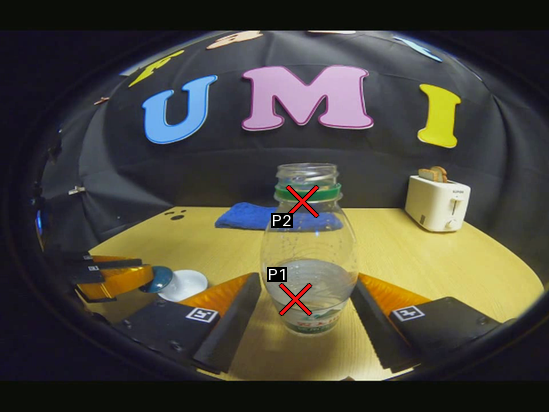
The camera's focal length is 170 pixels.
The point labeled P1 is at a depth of 9.2 centimeters.
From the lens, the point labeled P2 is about 8.6 centimeters away.
